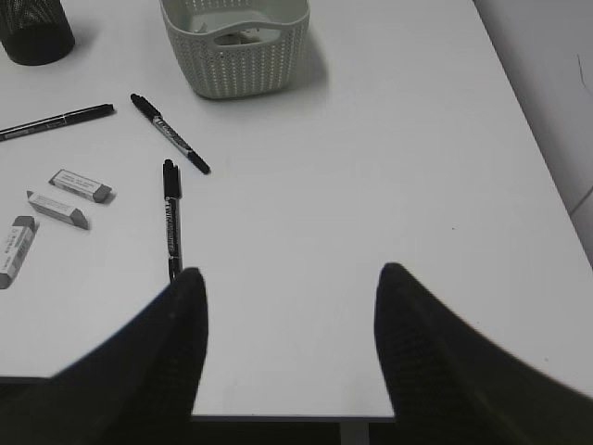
Distance the end effector must still advance to come level with the basket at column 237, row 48? -> approx. 37.8 cm
What is the two-direction offset between the gripper axis and the basket? -> 4.8 cm to the left and 2.7 cm up
Is the eraser at column 44, row 204 further left than the gripper is? -> yep
would 12 cm of forward travel leave the gripper short of the eraser at column 44, row 204 -> yep
